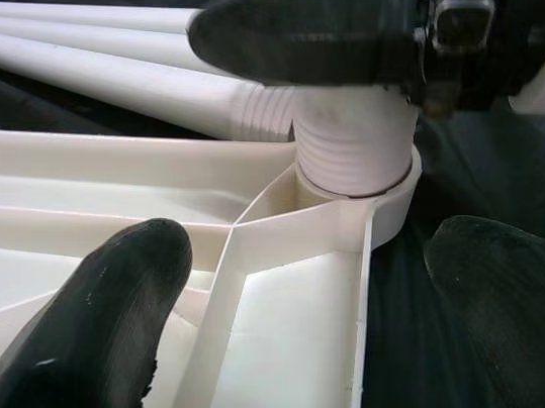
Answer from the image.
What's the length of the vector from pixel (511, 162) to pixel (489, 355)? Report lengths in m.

Looks like 0.211 meters.

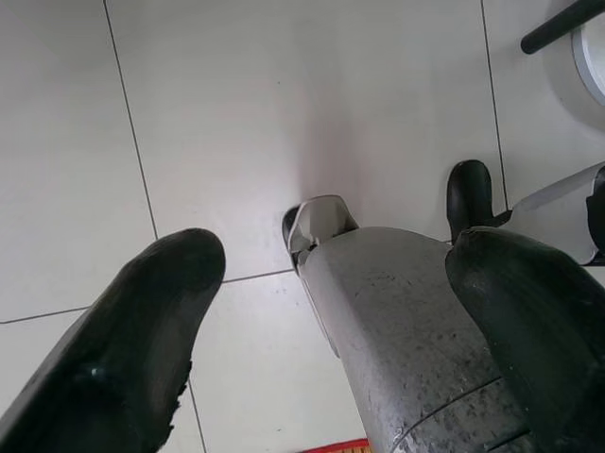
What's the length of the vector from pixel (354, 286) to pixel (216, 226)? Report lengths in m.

Looks like 0.477 meters.

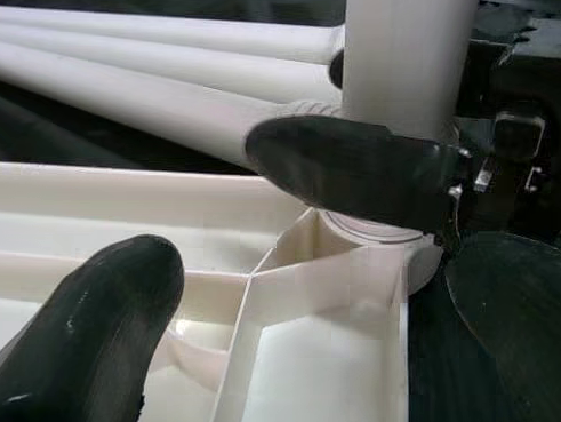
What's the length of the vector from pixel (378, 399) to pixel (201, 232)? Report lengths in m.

Looks like 0.117 meters.

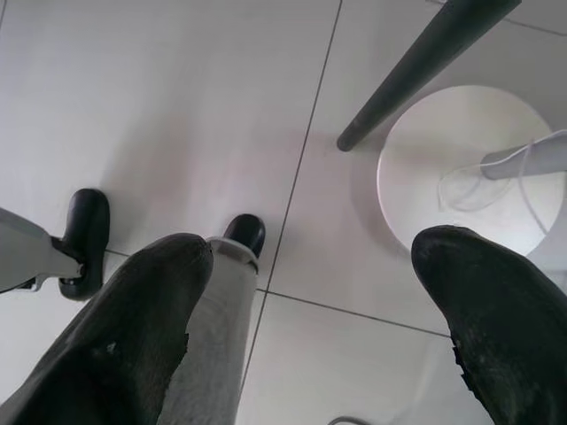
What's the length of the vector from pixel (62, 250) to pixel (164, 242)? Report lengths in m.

Looks like 0.574 meters.

